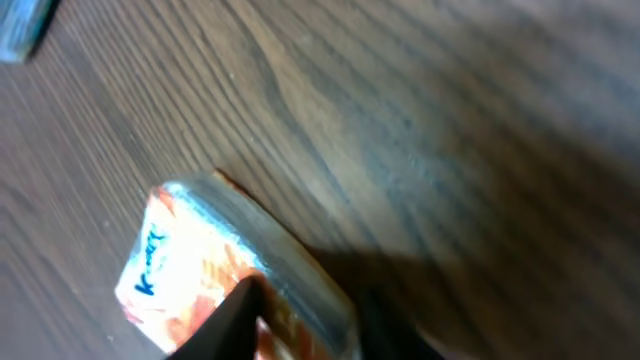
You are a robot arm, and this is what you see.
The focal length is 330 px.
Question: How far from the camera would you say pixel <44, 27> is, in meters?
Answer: 0.154

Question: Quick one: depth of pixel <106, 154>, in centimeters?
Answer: 14.4

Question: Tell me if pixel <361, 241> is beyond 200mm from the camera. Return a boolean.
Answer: False

